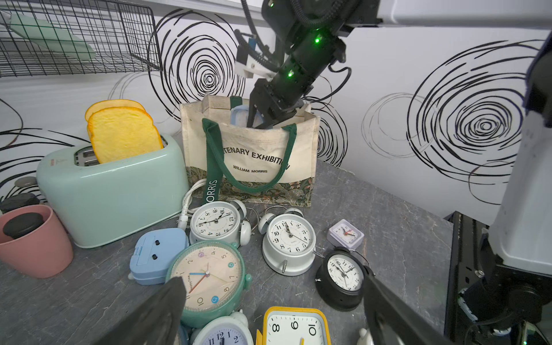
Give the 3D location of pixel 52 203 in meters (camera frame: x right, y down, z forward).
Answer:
(-0.366, 0.045, 0.317)

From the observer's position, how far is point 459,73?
1.568 ft

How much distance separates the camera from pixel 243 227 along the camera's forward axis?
0.399 m

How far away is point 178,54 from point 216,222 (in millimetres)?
447

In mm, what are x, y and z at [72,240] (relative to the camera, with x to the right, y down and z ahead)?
(-406, 124, 387)

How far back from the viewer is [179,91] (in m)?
0.572

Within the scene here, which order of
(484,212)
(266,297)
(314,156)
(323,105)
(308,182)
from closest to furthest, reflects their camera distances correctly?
(266,297), (314,156), (308,182), (484,212), (323,105)

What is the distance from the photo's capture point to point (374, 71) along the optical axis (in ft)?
1.948

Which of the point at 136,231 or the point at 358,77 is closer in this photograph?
the point at 136,231

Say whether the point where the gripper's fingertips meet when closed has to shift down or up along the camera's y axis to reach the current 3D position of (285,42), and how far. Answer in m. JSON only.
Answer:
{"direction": "up", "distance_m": 0.240}

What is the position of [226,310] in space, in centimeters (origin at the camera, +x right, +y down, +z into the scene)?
(-7.1, 19.1, 28.9)

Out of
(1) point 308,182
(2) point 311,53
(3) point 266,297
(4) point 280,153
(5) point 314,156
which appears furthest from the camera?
(1) point 308,182

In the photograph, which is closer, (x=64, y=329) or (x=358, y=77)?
(x=64, y=329)

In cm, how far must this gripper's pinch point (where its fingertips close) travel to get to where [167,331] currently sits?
4.9

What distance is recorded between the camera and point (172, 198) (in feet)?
1.429

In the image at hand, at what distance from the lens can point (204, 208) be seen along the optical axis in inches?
17.34

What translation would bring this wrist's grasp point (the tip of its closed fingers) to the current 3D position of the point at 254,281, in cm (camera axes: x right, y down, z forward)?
(-3.8, 14.1, 27.5)

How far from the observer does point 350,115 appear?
0.689 metres

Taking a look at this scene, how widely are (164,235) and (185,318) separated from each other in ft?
0.542

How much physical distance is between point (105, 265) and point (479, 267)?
0.788 meters

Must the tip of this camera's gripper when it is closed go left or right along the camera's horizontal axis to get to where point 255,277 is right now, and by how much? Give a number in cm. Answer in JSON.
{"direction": "left", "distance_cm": 3.7}

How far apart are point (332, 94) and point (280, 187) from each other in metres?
0.420

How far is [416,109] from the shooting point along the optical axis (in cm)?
55.8

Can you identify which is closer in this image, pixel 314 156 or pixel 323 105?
pixel 314 156

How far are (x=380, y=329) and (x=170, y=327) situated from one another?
3.50 inches

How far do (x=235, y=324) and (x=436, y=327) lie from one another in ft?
1.143

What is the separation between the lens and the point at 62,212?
12.76 inches
